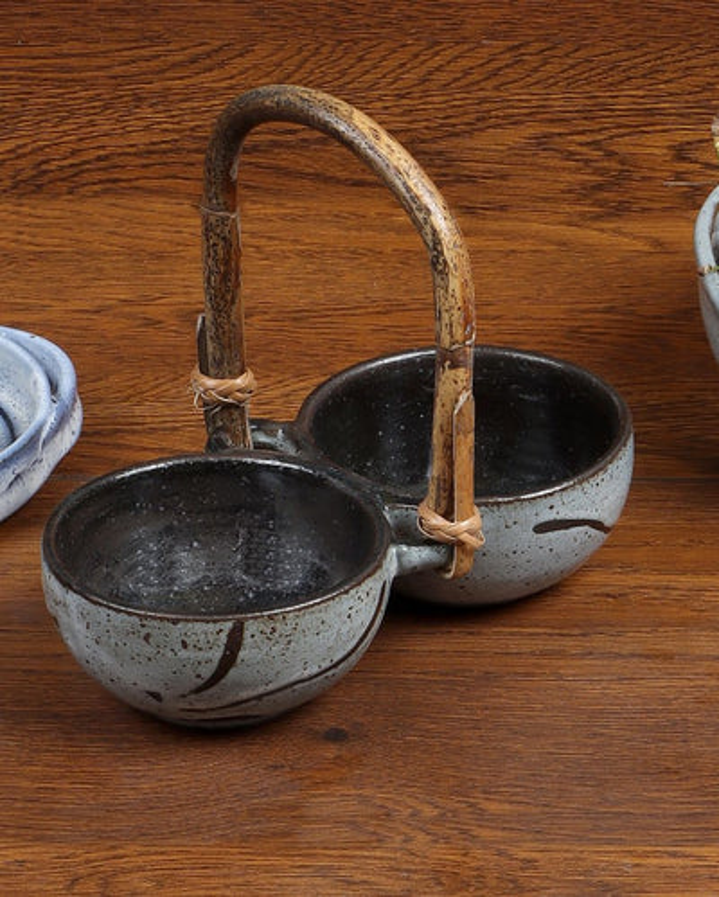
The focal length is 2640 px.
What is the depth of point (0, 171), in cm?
107.6
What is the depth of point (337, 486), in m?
0.84
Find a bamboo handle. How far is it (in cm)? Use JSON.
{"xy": [444, 286], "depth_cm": 78.5}
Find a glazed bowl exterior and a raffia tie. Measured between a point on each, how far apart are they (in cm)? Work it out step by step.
Glazed bowl exterior: at (514, 459), depth ≈ 94.7 cm
Raffia tie: at (221, 389), depth ≈ 86.6 cm
Difference in the image plane ≈ 10.3 cm
Depth difference = 94.7 - 86.6 = 8.1 cm
Distance = √(difference in the image plane² + depth difference²) = √(10.3² + 8.1²) = 13.1 cm
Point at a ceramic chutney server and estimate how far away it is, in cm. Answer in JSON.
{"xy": [265, 523], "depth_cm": 86.2}
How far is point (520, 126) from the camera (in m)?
1.06
